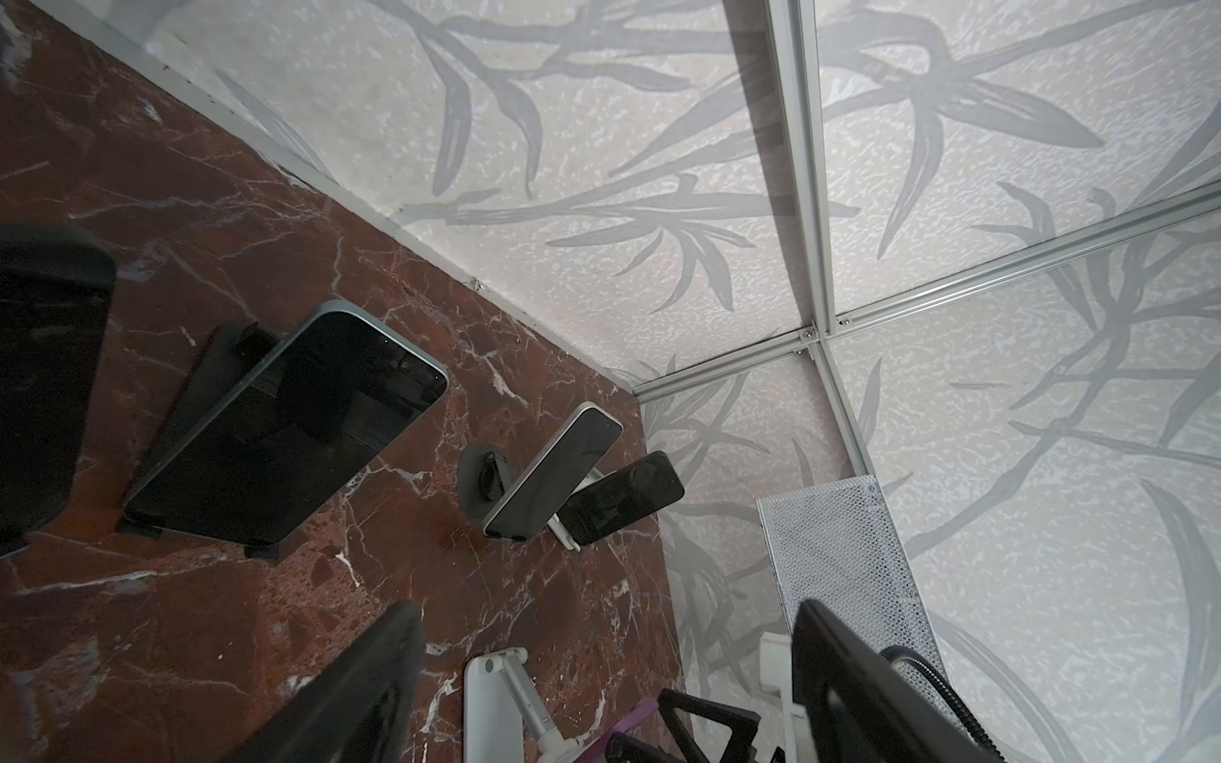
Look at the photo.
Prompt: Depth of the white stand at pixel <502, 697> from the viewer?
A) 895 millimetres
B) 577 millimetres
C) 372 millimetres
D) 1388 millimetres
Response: C)

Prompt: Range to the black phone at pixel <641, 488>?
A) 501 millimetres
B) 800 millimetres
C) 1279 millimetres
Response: A)

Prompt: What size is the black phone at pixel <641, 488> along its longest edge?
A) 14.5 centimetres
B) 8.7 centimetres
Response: A)

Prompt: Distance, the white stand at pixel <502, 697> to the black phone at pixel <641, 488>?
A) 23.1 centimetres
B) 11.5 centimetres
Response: A)

